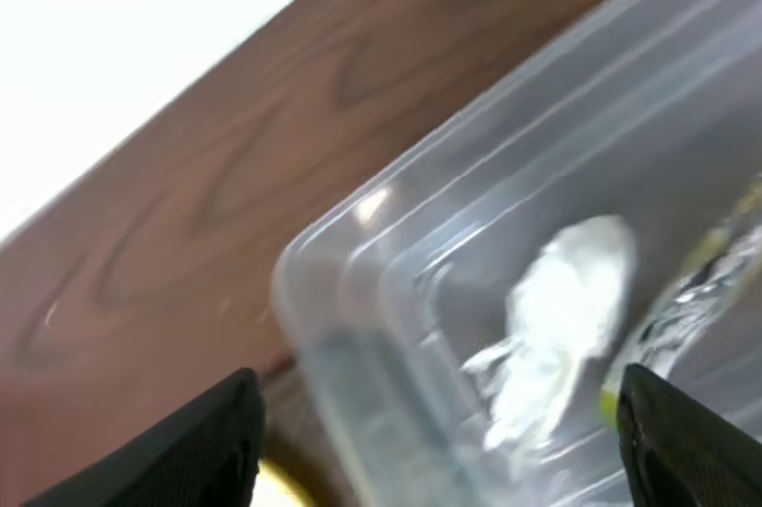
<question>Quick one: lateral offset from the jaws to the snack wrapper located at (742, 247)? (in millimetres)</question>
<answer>About 123 mm right.</answer>
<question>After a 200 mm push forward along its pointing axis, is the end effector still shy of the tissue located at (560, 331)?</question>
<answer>no</answer>
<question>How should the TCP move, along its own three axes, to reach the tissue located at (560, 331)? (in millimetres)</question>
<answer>Move the gripper 55 mm right, 58 mm down and 105 mm forward.</answer>
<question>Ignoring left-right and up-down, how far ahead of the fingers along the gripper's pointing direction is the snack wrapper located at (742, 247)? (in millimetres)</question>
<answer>105 mm along the approach axis.</answer>
